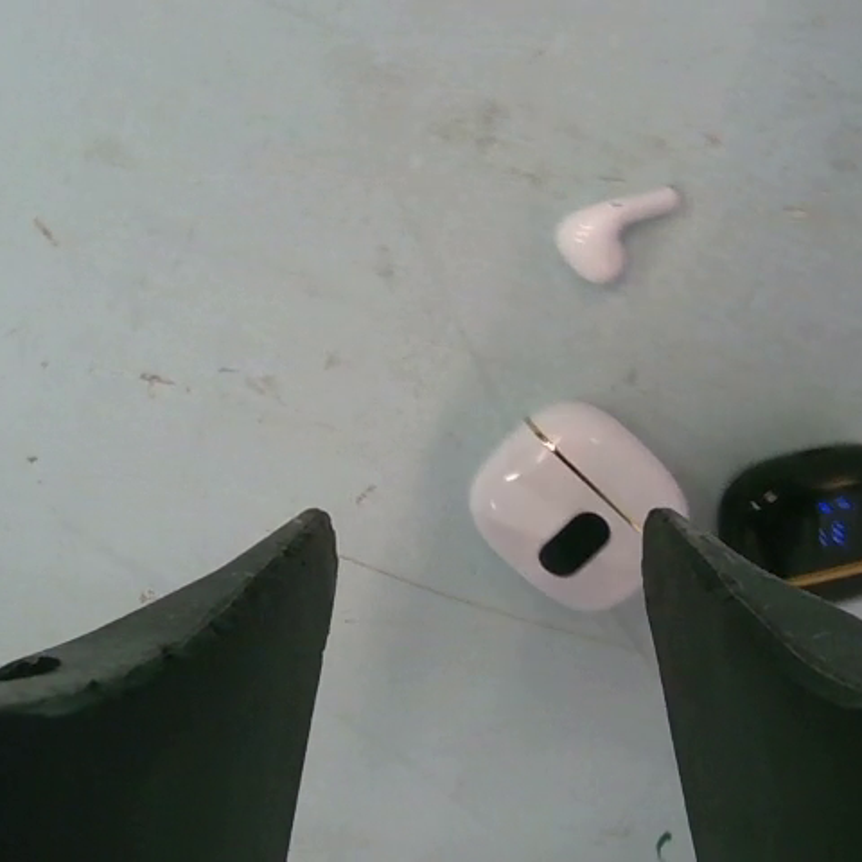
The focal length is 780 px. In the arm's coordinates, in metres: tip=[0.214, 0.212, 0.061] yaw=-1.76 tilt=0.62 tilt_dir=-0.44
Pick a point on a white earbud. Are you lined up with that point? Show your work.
White earbud: pixel (589, 228)
Going straight down, the gripper lands at: (450, 442)
Gap right in the image ≈ 0.032 m
Gap up in the image ≈ 0.053 m
Image right, in the arm's axes = (cos(yaw), sin(yaw)) = (cos(-1.76), sin(-1.76)) = (-0.188, -0.982)
Image up, in the arm's axes = (-sin(yaw), cos(yaw)) = (0.982, -0.188)
Move = gap right * image right + gap up * image up = 0.032 * (-0.188, -0.982) + 0.053 * (0.982, -0.188) = (0.046, -0.041) m
Goal = tip + move = (0.214, 0.212) + (0.046, -0.041) = (0.260, 0.171) m
Length of the move = sqrt(0.046^2 + (-0.041)^2) = 0.062 m
Lined up (within 0.02 m)? 0.062 >= 0.02, so no
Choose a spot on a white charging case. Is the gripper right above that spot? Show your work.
White charging case: pixel (568, 485)
Going straight down, the gripper lands at: (450, 442)
Gap right in the image ≈ 0.026 m
Gap up in the image ≈ -0.006 m
Image right, in the arm's axes = (cos(yaw), sin(yaw)) = (cos(-1.76), sin(-1.76)) = (-0.188, -0.982)
Image up, in the arm's axes = (-sin(yaw), cos(yaw)) = (0.982, -0.188)
Move = gap right * image right + gap up * image up = 0.026 * (-0.188, -0.982) + (-0.006) * (0.982, -0.188) = (-0.011, -0.024) m
Goal = tip + move = (0.214, 0.212) + (-0.011, -0.024) = (0.203, 0.188) m
Length of the move = sqrt((-0.011)^2 + (-0.024)^2) = 0.026 m
Lined up (within 0.02 m)? 0.026 >= 0.02, so no
